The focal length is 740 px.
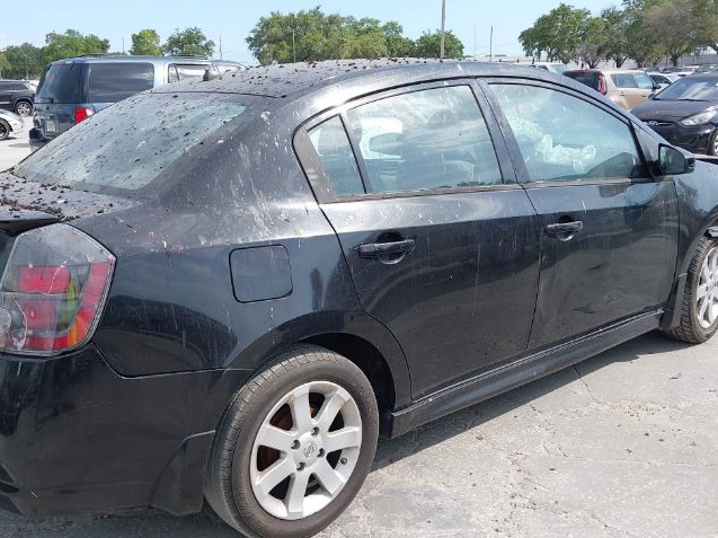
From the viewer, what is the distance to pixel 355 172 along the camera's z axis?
2795mm

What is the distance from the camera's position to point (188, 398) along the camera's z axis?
227 cm

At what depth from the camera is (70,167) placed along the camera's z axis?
2.96 m

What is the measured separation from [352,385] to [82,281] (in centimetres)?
104

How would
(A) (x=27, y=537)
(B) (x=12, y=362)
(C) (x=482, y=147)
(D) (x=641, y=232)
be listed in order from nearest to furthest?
(B) (x=12, y=362) < (A) (x=27, y=537) < (C) (x=482, y=147) < (D) (x=641, y=232)

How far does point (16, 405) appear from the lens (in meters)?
2.09

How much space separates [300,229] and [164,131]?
0.77 meters

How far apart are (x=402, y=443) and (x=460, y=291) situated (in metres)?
0.88

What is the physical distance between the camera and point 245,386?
93.9 inches

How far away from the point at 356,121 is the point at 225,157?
1.96 ft

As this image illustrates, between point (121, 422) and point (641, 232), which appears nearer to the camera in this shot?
point (121, 422)

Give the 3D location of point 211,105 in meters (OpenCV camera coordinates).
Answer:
(-0.59, -0.65, 2.92)

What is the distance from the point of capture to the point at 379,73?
9.93 feet

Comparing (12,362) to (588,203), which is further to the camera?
(588,203)

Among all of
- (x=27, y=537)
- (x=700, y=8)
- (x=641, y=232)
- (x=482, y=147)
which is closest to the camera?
(x=27, y=537)

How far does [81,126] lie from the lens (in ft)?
11.1

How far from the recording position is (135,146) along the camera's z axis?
2850 mm

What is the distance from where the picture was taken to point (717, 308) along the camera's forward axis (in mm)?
4796

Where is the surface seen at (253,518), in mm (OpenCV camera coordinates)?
(-363, 853, 2496)

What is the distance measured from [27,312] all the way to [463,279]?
166cm

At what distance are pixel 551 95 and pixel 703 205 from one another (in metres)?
1.36

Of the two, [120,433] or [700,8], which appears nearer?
[120,433]

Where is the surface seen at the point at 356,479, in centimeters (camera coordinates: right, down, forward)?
(-1, 81, 280)
